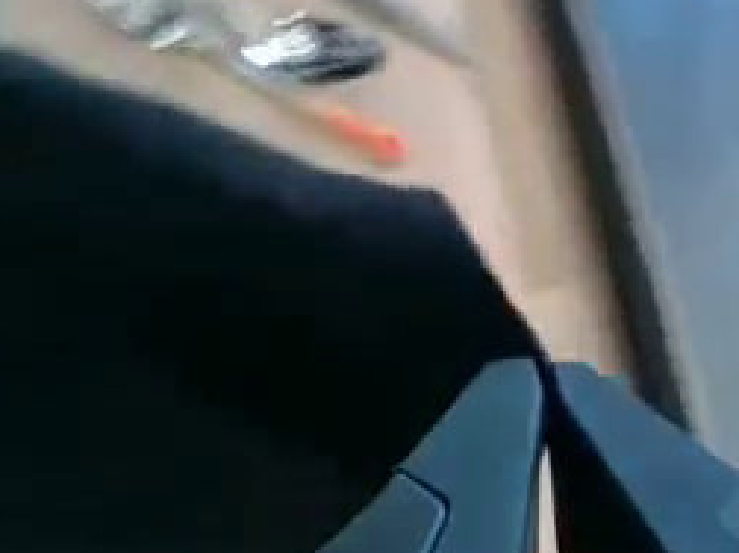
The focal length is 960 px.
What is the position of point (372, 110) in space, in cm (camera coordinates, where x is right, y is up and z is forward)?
(0.3, 8.8, 50.2)

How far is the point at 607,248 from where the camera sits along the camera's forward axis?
538 millimetres

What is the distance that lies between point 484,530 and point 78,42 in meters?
0.428

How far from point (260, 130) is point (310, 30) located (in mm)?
67

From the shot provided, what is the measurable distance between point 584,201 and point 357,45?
0.512ft

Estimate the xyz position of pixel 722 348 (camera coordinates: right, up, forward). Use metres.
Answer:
(0.616, -0.125, 1.617)

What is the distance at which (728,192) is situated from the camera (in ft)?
5.617

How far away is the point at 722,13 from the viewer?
1851mm

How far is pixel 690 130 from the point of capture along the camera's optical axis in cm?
171.9

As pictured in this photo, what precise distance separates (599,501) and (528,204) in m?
0.453

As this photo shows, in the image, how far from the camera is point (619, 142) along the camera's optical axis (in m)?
0.548

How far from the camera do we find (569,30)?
0.565 m

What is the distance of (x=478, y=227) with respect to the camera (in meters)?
0.507

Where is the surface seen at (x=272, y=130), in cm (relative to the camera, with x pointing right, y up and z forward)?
(-4.7, 7.2, 47.5)

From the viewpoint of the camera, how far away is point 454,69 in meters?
0.532

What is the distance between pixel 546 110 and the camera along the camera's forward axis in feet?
1.803
